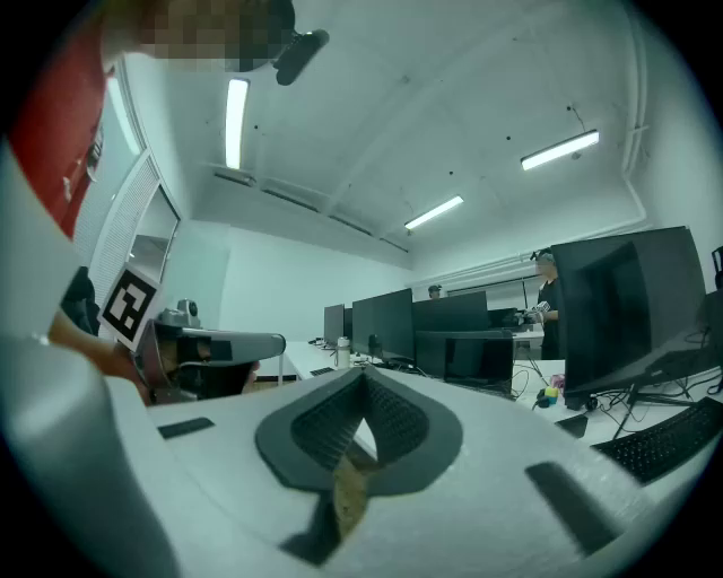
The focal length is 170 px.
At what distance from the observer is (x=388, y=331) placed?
0.895 meters

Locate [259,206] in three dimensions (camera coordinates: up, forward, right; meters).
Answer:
(1.645, 3.039, -2.166)

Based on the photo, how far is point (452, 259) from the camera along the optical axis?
12.489 feet

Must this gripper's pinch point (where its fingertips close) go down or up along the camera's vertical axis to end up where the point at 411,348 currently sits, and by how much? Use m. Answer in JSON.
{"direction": "down", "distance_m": 0.234}

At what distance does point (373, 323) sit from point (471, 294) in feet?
2.018

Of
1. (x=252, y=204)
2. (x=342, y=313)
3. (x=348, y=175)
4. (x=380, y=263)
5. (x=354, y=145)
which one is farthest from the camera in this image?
(x=380, y=263)

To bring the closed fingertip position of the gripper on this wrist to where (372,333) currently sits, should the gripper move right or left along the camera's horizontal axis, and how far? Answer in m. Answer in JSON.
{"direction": "right", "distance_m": 0.061}

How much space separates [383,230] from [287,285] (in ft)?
8.974

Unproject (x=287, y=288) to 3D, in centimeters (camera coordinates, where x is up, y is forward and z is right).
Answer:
(-6.5, 304.1, -142.5)

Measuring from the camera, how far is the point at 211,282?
226.1 cm

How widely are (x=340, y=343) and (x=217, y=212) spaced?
350.4 centimetres

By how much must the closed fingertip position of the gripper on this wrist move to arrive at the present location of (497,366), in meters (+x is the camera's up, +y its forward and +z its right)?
(-0.272, 0.431, 0.542)

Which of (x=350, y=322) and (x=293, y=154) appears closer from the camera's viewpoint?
(x=350, y=322)

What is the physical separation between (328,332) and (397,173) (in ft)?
9.218

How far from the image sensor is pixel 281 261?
3095 mm

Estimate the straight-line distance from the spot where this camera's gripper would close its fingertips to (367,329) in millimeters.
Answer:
996

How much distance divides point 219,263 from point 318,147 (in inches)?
99.14

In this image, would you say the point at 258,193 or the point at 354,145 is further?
the point at 258,193

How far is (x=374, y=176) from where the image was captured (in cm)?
280.1

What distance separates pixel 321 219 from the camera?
380.0 cm

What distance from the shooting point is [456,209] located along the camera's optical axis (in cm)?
329.6

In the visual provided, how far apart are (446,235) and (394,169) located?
2.229m

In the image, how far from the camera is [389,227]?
4168 millimetres

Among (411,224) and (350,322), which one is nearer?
(350,322)

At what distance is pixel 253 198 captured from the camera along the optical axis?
2.995 metres

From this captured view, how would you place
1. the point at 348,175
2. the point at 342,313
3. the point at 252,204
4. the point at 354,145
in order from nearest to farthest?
the point at 342,313 → the point at 354,145 → the point at 348,175 → the point at 252,204

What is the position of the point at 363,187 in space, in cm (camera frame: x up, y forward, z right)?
(191.9, 309.9, -0.4)
